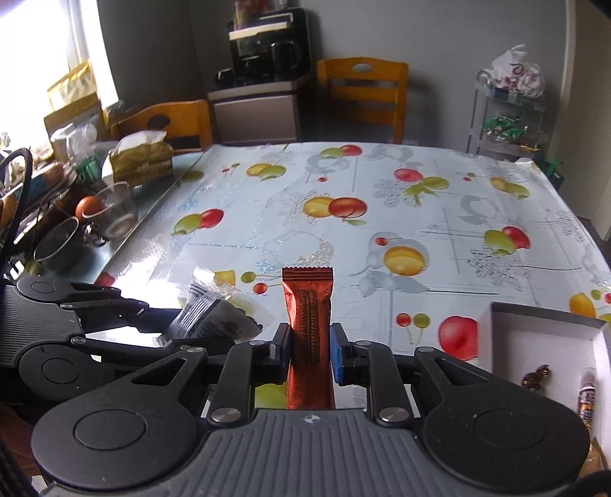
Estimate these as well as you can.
The distance separating the orange snack bar seen at <307, 325> and the glossy orange-brown wrapped bar seen at <307, 306> is roughly 1.1 centimetres.
The point at <449, 226> is at a depth of 39.0 centimetres.
The camera sees the glossy orange-brown wrapped bar seen at <307, 306> at a depth of 15.1 centimetres.
The distance between the lens and the orange snack bar seen at <307, 325> is 14.4 centimetres.
The 3D distance between the white box seen at <542, 337> and the point at <105, 345> comes to 39.0 centimetres.
The depth of the point at <296, 173> is 53.3 centimetres.
In camera coordinates, the white box seen at <542, 337> has a depth of 23.7 centimetres.
